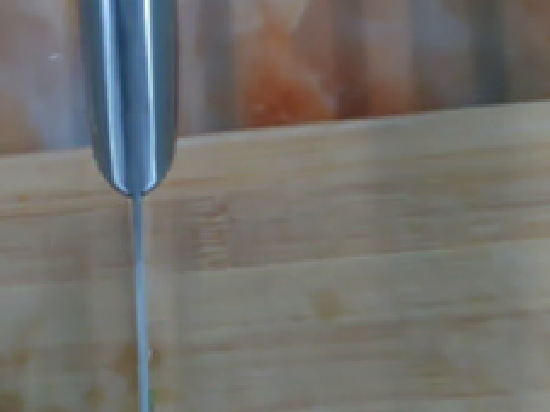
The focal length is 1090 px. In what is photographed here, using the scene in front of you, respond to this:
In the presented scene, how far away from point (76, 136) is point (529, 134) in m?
0.131

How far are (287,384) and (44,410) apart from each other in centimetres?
6.8

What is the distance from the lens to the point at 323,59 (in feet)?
1.092

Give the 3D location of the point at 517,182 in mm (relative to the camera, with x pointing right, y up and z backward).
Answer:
(67, 6, -313)

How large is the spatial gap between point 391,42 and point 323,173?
0.165ft

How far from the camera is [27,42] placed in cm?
33.0

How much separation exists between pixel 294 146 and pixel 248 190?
18 millimetres

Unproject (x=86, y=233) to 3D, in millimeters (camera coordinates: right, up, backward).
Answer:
(-54, -8, -307)

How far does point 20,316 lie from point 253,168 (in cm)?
7.8

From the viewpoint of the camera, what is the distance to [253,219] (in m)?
0.309

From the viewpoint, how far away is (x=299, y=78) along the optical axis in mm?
332

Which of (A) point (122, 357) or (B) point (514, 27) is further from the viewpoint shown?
(B) point (514, 27)

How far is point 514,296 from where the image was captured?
0.309 metres

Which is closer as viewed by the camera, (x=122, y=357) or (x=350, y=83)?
(x=122, y=357)

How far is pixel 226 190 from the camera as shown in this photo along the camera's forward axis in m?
0.310

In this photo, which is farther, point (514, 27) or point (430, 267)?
point (514, 27)

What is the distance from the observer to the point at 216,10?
0.334 meters

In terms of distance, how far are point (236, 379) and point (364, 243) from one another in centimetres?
5.2

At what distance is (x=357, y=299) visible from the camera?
0.307 metres

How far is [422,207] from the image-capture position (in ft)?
1.022

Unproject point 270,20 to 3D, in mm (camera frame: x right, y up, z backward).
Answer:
(-1, 56, -334)
